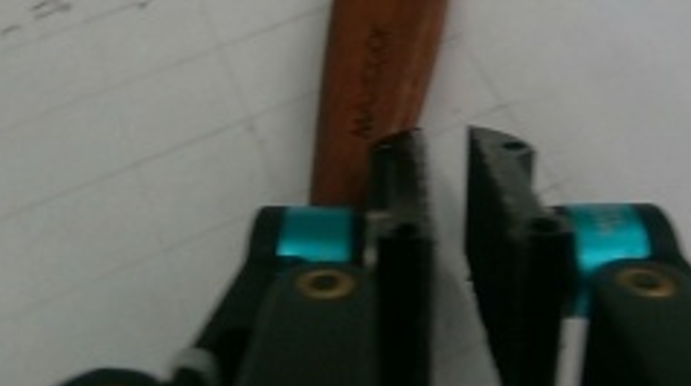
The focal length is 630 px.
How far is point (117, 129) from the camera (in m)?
0.128
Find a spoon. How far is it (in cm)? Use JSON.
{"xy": [375, 44], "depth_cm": 11.7}
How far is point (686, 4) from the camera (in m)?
0.135
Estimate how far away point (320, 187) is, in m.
0.101
